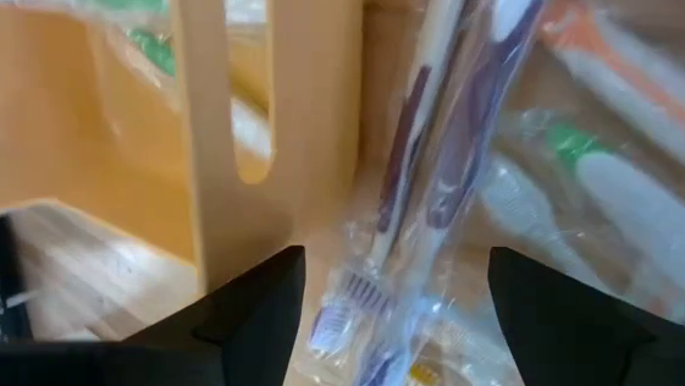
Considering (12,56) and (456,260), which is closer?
(456,260)

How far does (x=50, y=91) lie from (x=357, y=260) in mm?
181

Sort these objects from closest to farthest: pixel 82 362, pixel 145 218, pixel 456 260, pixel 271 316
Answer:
1. pixel 82 362
2. pixel 271 316
3. pixel 456 260
4. pixel 145 218

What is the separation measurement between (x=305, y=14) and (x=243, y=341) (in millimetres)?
76

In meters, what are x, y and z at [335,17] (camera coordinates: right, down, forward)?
(-0.002, -0.048, 0.109)

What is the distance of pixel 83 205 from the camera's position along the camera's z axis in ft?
0.631

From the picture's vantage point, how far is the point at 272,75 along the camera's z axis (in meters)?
0.092

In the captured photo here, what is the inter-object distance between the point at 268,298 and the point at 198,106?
38 millimetres

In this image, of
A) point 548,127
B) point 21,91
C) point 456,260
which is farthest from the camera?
point 21,91

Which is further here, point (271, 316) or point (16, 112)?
point (16, 112)

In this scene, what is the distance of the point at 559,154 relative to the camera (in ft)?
0.317

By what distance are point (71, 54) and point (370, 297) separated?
19.6 cm

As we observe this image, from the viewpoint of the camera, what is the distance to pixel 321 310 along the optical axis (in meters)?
0.170

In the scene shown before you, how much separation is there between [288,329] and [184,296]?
187 millimetres

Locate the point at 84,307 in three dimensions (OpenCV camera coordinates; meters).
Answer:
(-0.232, 0.103, 0.363)

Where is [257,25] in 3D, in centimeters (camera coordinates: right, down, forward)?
(-2.9, -5.6, 13.4)

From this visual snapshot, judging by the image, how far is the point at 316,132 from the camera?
114mm

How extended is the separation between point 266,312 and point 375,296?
85 mm

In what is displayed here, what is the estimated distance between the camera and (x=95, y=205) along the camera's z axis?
0.191 meters

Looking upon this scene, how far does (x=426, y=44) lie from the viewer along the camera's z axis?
0.107m

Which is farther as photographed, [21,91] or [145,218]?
[21,91]

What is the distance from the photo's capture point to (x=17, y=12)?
0.190 metres

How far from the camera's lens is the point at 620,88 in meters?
0.087
